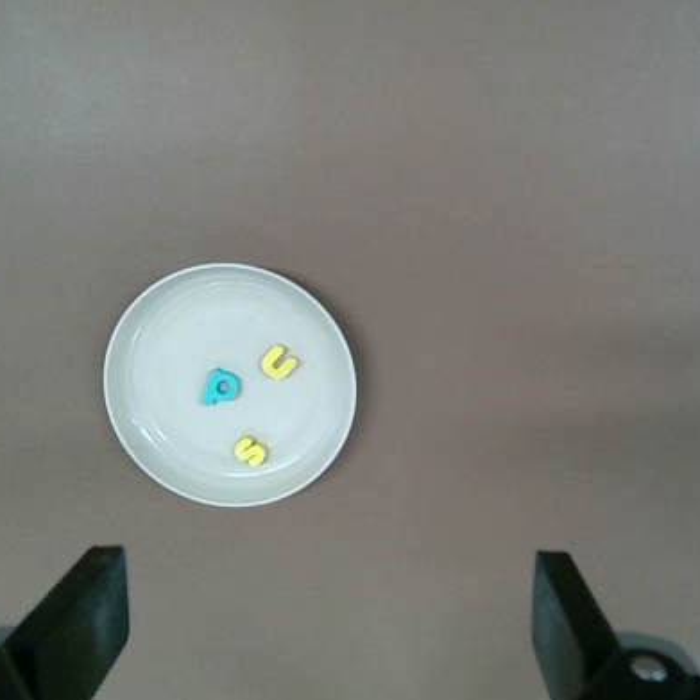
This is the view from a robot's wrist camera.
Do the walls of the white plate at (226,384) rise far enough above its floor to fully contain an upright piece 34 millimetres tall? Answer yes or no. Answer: No.
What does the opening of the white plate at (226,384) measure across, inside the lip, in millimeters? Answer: 188
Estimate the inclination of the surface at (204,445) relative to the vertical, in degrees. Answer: 87
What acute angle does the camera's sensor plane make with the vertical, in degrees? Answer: 76
